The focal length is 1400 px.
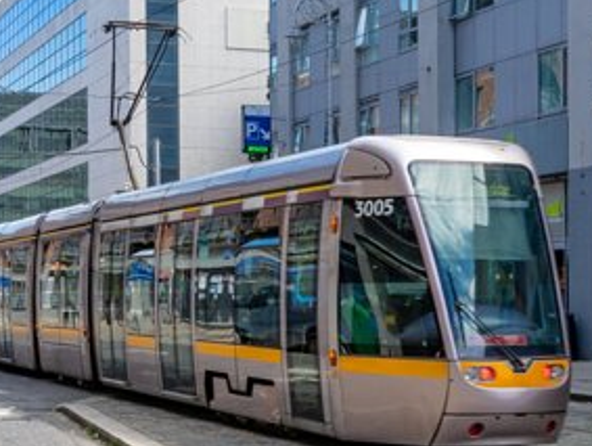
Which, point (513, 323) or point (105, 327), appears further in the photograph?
point (105, 327)

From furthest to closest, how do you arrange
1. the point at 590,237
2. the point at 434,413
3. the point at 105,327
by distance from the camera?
the point at 590,237 → the point at 105,327 → the point at 434,413

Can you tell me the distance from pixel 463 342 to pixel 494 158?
180 cm

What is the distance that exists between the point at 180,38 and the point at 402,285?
57.2 meters

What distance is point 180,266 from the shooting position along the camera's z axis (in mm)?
17123

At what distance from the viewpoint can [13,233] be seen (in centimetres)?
2716

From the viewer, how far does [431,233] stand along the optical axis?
12002 millimetres

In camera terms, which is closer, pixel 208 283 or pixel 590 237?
pixel 208 283

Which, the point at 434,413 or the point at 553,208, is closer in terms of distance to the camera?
the point at 434,413

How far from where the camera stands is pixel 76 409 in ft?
56.3

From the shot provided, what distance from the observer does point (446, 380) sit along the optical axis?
38.6ft

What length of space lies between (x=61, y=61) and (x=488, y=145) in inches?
2685

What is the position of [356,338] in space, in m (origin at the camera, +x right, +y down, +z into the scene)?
(0.54, 1.03, 12.58)

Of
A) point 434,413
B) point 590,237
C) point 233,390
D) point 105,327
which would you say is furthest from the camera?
point 590,237

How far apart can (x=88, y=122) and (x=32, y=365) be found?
47.9m

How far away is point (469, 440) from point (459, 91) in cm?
2281

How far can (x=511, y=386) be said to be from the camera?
1184cm

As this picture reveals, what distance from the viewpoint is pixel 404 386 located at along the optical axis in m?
12.1

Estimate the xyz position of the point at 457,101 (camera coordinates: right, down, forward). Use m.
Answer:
(3.91, -2.95, 34.04)

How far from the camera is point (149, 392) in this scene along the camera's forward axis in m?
18.5

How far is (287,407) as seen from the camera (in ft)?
45.7

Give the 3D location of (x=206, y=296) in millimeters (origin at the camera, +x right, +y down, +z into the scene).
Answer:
(-1021, 839, 16140)

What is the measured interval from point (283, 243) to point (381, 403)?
2349 mm
